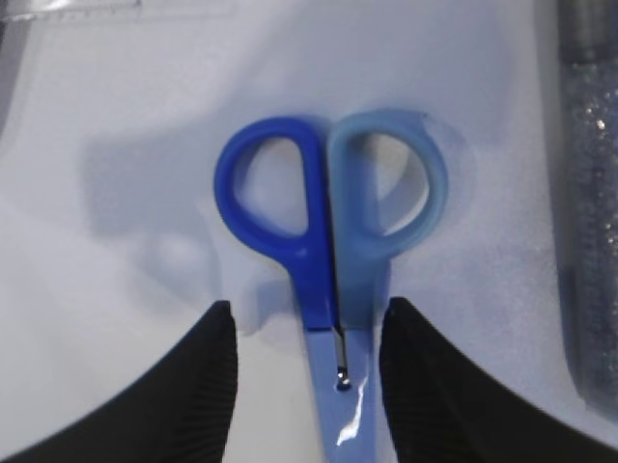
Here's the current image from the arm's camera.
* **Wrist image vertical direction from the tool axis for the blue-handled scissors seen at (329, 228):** up
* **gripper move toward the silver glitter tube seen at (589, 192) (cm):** right 6.0, up 3.6 and back 0.8
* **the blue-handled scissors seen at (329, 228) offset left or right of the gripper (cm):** right 0.6
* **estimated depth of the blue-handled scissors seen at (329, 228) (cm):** 11.3
